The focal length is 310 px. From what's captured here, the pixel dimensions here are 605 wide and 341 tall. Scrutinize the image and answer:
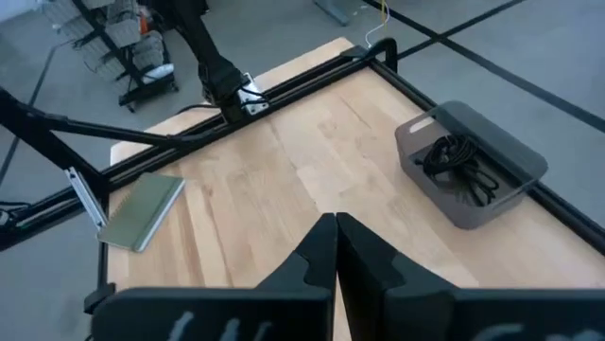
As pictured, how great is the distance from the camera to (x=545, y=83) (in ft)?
5.642

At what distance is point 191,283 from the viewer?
53.2 cm

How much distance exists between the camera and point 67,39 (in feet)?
7.529

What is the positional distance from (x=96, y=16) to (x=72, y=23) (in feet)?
0.543

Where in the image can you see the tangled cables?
[461,162]

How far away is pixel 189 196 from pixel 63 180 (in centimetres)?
222.3

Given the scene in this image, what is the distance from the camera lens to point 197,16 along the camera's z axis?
57.3cm

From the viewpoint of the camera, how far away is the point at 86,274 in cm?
169.9

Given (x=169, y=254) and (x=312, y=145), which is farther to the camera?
(x=312, y=145)

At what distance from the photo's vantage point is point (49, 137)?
1.947ft

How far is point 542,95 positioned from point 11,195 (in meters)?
3.655

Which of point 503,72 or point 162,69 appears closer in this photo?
point 503,72

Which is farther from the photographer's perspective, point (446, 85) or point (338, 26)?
point (338, 26)

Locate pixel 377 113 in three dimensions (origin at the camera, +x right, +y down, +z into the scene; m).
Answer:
(0.165, -0.131, 0.678)

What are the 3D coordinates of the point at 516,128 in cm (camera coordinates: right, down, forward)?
(111.8, -23.0, 158.4)

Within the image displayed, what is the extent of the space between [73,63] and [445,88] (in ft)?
13.669

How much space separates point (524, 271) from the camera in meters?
0.416

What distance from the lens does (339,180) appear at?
59.0 cm
